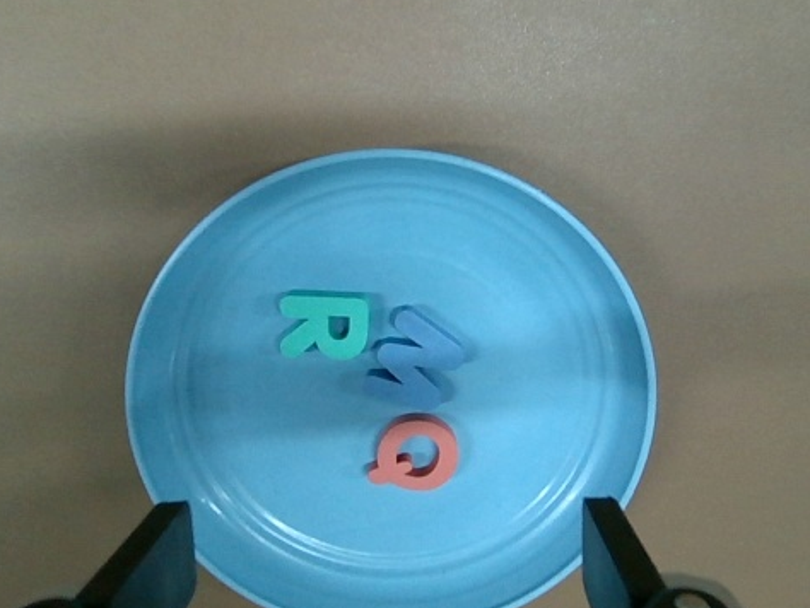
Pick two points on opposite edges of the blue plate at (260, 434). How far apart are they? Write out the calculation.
Physical size ≈ 19.6 cm
Edges: (127, 393), (655, 393)
Apparent size = 655 - 127 = 528 px
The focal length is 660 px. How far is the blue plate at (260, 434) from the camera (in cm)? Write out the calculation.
Distance = focal length * physical size / apparent size = 660 * 19.6 / 528 = 24.5 cm
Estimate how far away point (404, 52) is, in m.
0.24
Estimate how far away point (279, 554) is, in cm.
27.4
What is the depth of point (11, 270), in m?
0.26
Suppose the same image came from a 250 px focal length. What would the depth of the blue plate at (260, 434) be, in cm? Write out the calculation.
Distance = focal length * physical size / apparent size = 250 * 19.6 / 528 = 9.3 cm
